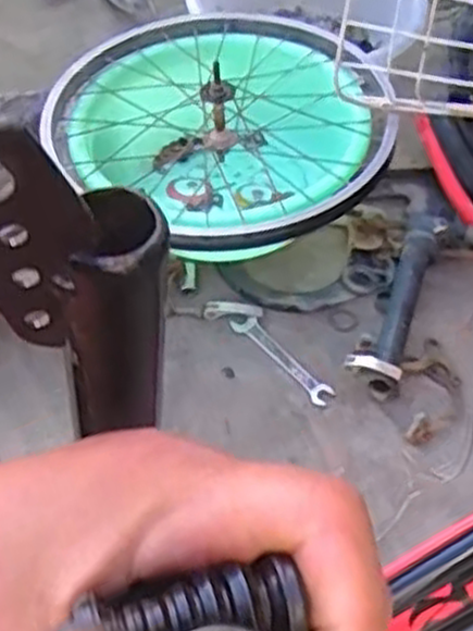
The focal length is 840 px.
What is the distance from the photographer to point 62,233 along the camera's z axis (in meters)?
0.186

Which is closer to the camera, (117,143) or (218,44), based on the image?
(117,143)

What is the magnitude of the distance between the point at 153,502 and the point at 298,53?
0.945 meters

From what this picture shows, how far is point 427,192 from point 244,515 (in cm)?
99.3

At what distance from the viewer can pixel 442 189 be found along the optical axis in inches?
43.60

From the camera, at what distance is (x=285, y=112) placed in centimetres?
101.3

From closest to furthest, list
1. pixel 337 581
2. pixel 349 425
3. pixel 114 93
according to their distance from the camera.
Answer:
pixel 337 581
pixel 349 425
pixel 114 93

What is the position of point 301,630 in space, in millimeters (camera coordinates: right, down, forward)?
(13, 62, 166)

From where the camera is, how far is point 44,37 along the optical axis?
128.0cm

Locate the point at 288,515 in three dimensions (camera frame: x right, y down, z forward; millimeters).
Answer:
(10, 40, 167)

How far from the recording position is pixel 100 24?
129.6 cm

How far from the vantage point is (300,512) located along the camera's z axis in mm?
167

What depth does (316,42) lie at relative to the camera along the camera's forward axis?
3.564 ft

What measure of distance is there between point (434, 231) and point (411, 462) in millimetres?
283

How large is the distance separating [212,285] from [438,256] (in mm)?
281

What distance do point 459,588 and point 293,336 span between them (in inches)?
23.00

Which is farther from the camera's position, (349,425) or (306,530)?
(349,425)

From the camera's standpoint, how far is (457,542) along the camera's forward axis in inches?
16.55

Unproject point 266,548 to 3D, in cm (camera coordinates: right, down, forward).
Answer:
(0.6, 4.7, 17.0)

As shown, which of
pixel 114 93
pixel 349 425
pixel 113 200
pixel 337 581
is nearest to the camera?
pixel 337 581

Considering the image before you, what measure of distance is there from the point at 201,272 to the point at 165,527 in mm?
855

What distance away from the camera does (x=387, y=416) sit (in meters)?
0.928

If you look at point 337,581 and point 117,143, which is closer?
point 337,581
